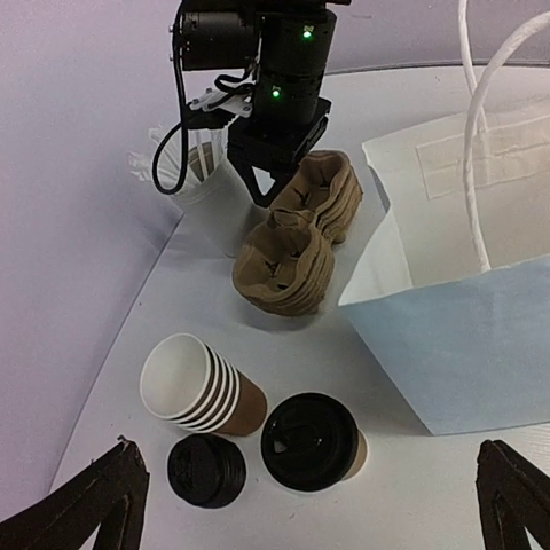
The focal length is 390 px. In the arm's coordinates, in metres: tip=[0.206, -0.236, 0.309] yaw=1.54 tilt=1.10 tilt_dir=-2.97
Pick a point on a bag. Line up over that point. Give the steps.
Bag: at (517, 292)
Going straight down, the gripper lands at: (435, 492)
Offset right in the image ~ 0.070 m
Offset up in the image ~ 0.066 m
Image right, in the arm's axes = (cos(yaw), sin(yaw)) = (cos(1.54), sin(1.54)) = (0.031, 1.000)
Image up, in the arm's axes = (-sin(yaw), cos(yaw)) = (-1.000, 0.031)
Move = offset right * image right + offset up * image up = 0.070 * (0.031, 1.000) + 0.066 * (-1.000, 0.031) = (-0.064, 0.072) m
New position = tip + move = (0.206, -0.236) + (-0.064, 0.072) = (0.142, -0.164) m
Length of the move = sqrt((-0.064)**2 + 0.072**2) = 0.096 m
Already lined up (within 0.02 m)? 0.096 >= 0.02, so no
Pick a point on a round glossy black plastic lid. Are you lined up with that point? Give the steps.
Round glossy black plastic lid: at (311, 432)
Going straight down, the gripper lands at: (435, 492)
Offset right in the image ~ -0.088 m
Offset up in the image ~ 0.055 m
Image right, in the arm's axes = (cos(yaw), sin(yaw)) = (cos(1.54), sin(1.54)) = (0.031, 1.000)
Image up, in the arm's axes = (-sin(yaw), cos(yaw)) = (-1.000, 0.031)
Move = offset right * image right + offset up * image up = -0.088 * (0.031, 1.000) + 0.055 * (-1.000, 0.031) = (-0.058, -0.086) m
New position = tip + move = (0.206, -0.236) + (-0.058, -0.086) = (0.148, -0.322) m
Length of the move = sqrt((-0.058)**2 + (-0.086)**2) = 0.104 m
Lined up (within 0.02 m)? 0.104 >= 0.02, so no
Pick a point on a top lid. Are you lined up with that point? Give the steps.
Top lid: at (206, 469)
Going straight down, the gripper lands at: (435, 492)
Offset right in the image ~ -0.241 m
Offset up in the image ~ 0.031 m
Image right, in the arm's axes = (cos(yaw), sin(yaw)) = (cos(1.54), sin(1.54)) = (0.031, 1.000)
Image up, in the arm's axes = (-sin(yaw), cos(yaw)) = (-1.000, 0.031)
Move = offset right * image right + offset up * image up = -0.241 * (0.031, 1.000) + 0.031 * (-1.000, 0.031) = (-0.038, -0.240) m
New position = tip + move = (0.206, -0.236) + (-0.038, -0.240) = (0.168, -0.476) m
Length of the move = sqrt((-0.038)**2 + (-0.240)**2) = 0.243 m
Lined up (within 0.02 m)? 0.243 >= 0.02, so no
